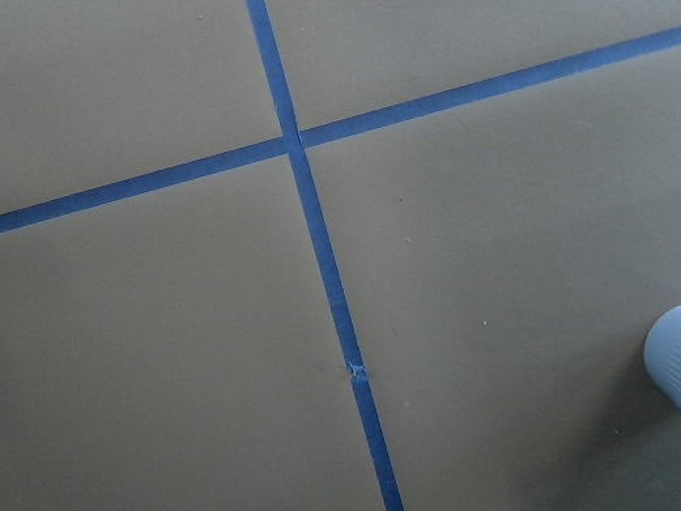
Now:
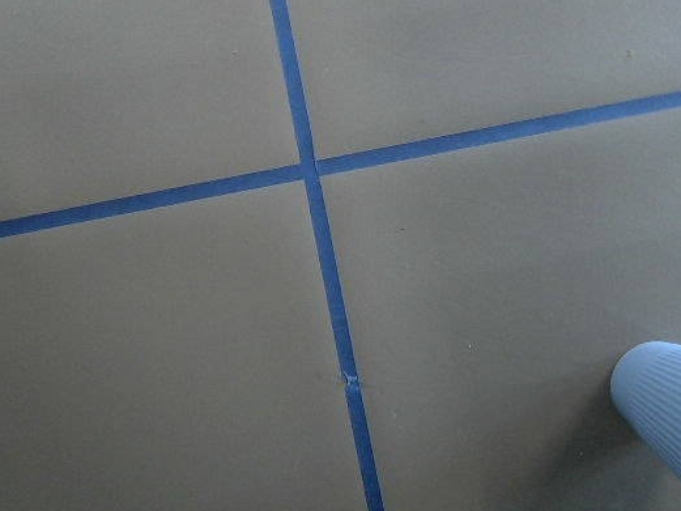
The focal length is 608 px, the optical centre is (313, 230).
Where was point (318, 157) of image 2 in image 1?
[301, 127]
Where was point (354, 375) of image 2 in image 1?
[360, 365]
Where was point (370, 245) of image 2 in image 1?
[367, 220]
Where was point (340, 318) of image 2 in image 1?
[340, 303]
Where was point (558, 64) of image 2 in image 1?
[563, 1]
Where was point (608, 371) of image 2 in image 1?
[640, 340]
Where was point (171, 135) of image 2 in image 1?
[137, 115]
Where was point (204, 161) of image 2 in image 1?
[176, 142]
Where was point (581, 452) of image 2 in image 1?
[615, 430]
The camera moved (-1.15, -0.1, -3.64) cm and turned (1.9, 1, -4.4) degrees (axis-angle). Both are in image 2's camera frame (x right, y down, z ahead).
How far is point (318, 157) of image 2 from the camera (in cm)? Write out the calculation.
Match in image 1: (301, 127)
Lens distortion: small
With the camera's turn undone = (301, 127) rotated by (-1.9, -1, 4.4) degrees = (298, 147)
Shift in x = 298 − 318 = -20 px
Pixels from centre = 298 − 313 = -15 px
Depth = (focal length × move right − pixels from centre × move ahead) ÷ shift = (608 × (-1.15) − (-15) × (-3.64)) ÷ (-20) = (-699.2 − 54.6) ÷ (-20) = -753.8 ÷ (-20) = 37.7 cm
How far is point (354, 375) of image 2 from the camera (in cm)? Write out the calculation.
Match in image 1: (360, 365)
Lens distortion: small
With the camera's turn undone = (360, 365) rotated by (-1.9, -1, 4.4) degrees = (338, 389)
Shift in x = 338 − 354 = -16 px
Pixels from centre = 338 − 313 = 25 px
Depth = (focal length × move right − pixels from centre × move ahead) ÷ shift = (608 × (-1.15) − 25 × (-3.64)) ÷ (-16) = (-699.2 − (-91)) ÷ (-16) = -608.2 ÷ (-16) = 38.0 cm
